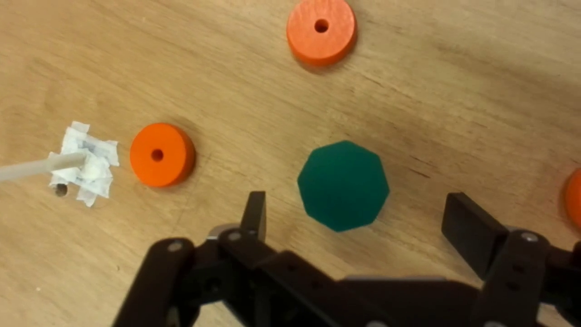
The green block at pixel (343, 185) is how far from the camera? 139mm or so.
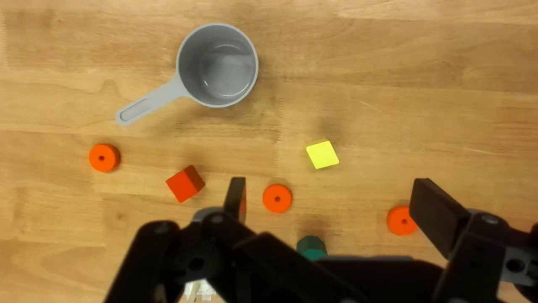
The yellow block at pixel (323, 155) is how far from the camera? 350mm or so.
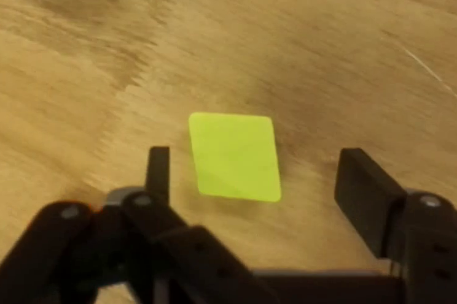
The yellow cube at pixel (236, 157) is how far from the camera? 149mm or so.
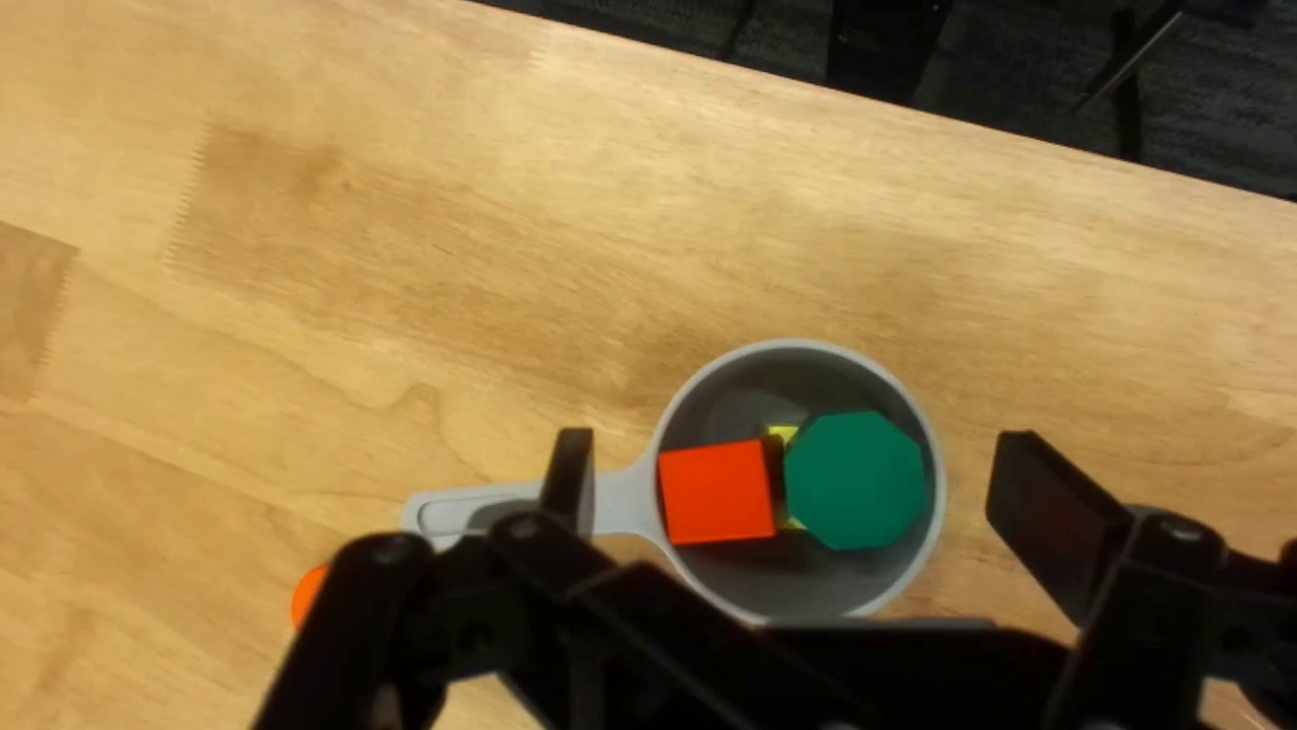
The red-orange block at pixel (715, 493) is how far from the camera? 216mm or so.
